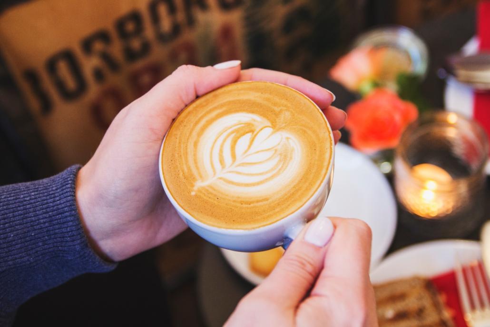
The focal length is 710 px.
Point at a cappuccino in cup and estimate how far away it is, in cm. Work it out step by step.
Position in the image: (248, 156)
Edges: (161, 174), (333, 142)
Size in the image = sqrt((333 - 161)^2 + (174 - 142)^2) = 175 px
Actual size: about 10.0 cm
Distance = focal length * actual size / size in the image = 710 * 10.0 / 175 = 40.6 cm
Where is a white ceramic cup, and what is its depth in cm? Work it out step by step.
Position in the image: (264, 232)
Edges: (192, 229), (324, 204)
Size in the image = sqrt((324 - 192)^2 + (229 - 204)^2) = 134 px
Actual size: about 7.3 cm
Distance = focal length * actual size / size in the image = 710 * 7.3 / 134 = 38.7 cm
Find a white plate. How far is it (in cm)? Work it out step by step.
Position in the image: (349, 203)
Edges: (238, 271), (387, 183)
Size in the image = sqrt((387 - 238)^2 + (271 - 183)^2) = 173 px
Actual size: about 13.4 cm
Distance = focal length * actual size / size in the image = 710 * 13.4 / 173 = 55.0 cm
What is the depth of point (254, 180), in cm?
40.0
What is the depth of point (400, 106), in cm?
54.9
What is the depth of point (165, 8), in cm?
70.4
